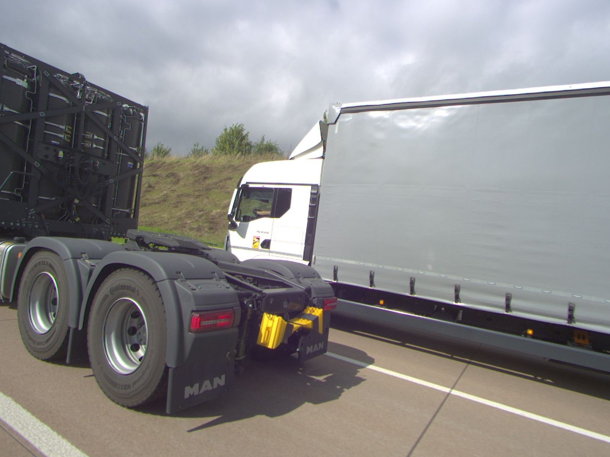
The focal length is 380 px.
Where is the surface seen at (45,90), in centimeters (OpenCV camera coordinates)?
(-311, -159, 451)

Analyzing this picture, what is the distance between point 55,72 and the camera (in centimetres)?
455

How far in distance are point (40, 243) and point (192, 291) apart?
3.51 m

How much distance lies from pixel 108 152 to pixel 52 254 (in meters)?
1.54

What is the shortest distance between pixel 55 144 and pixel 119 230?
4.26ft

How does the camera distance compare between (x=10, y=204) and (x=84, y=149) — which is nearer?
(x=10, y=204)

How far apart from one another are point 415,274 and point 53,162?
201 inches

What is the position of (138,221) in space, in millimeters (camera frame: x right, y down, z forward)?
(-2483, -88, 5582)

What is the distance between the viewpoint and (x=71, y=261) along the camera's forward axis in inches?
152

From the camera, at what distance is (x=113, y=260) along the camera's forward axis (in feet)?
10.1

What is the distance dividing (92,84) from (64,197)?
4.91 feet

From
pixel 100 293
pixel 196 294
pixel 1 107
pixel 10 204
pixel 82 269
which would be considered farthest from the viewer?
pixel 1 107

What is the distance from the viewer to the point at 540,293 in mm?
4944

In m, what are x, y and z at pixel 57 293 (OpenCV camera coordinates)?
(-2.46, 0.63, 3.70)

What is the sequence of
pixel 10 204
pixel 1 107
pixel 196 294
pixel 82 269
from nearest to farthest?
pixel 196 294
pixel 82 269
pixel 10 204
pixel 1 107

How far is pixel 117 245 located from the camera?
586 centimetres

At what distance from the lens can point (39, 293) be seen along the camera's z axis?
148 inches

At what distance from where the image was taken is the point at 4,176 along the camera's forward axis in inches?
172

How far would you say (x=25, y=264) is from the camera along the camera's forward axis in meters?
4.29

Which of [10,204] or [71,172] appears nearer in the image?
[10,204]

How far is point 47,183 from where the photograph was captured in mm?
4370

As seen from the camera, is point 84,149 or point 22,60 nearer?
point 22,60

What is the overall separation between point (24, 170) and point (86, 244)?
122cm
